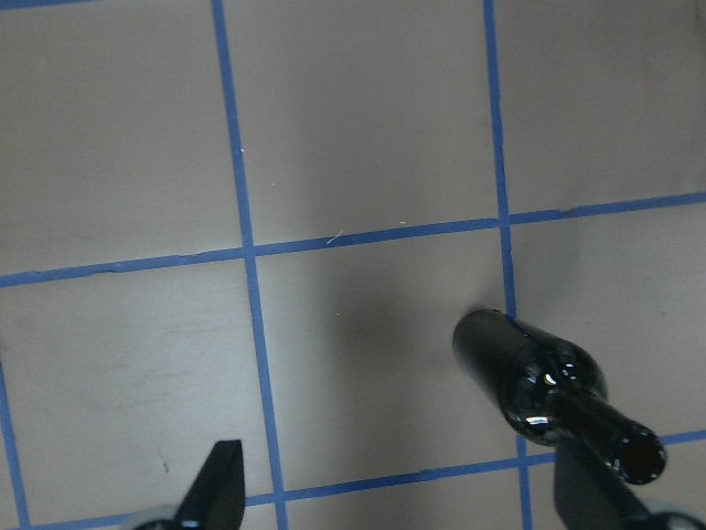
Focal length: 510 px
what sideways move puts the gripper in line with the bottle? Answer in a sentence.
The side-to-side move that centers the gripper on the bottle is 0.106 m to the right.
